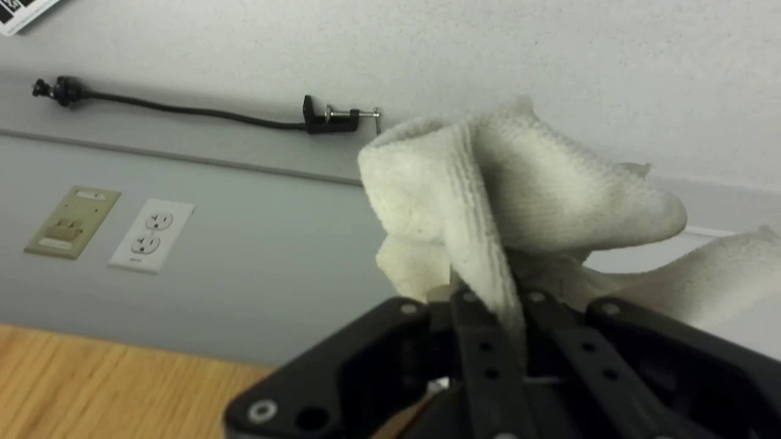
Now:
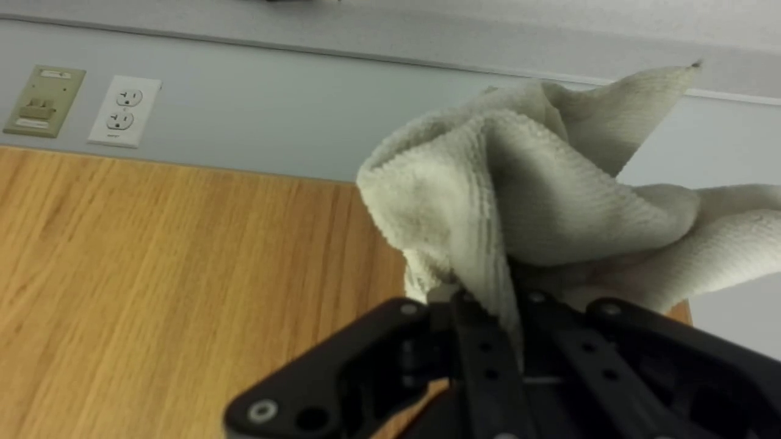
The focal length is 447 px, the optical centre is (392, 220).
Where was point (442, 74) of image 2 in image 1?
hidden
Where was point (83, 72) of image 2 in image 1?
[118, 194]
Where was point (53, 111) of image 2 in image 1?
[80, 232]
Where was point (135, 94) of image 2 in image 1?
[166, 217]
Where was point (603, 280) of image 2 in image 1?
moved
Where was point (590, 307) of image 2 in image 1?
on the gripper
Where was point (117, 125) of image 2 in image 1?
[142, 249]
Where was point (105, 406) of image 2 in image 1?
out of view
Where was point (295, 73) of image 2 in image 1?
[329, 202]
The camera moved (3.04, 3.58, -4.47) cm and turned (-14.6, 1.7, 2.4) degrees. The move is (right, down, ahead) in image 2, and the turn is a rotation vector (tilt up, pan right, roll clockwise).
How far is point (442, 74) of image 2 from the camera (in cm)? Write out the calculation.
Match in image 1: hidden, so can't triangulate
Depth ≈ 70.0 cm
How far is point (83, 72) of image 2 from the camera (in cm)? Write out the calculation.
Match in image 1: (118, 194)
Lens distortion: small
Without the rotation = (118, 194) rotated by (14.6, -1.7, -2.4) degrees = (83, 87)
Parallax in y = 87 - 72 = 15 px
Pixels from centre = 87 - 220 = -133 px
Depth = (focal length · move down - pixels from centre · move ahead) / parallax = (447 · 3.58 - (-133) · (-4.47)) / 15 = (1600.26 - 594.51) / 15 = 1005.75 / 15 = 67.0 cm
